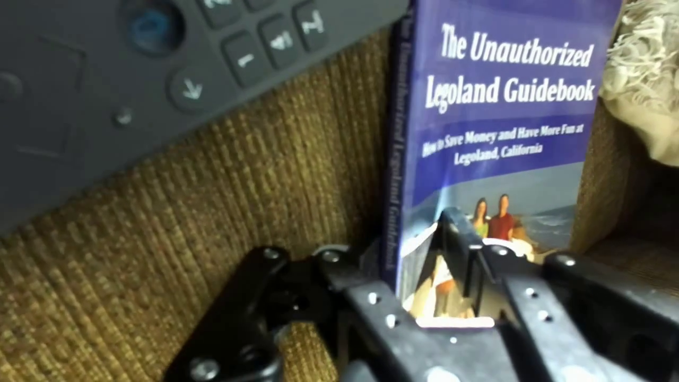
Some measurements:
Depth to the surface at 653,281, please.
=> Around 28.0 centimetres.
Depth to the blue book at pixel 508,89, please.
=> Around 17.9 centimetres.
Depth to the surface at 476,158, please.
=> Around 17.7 centimetres.
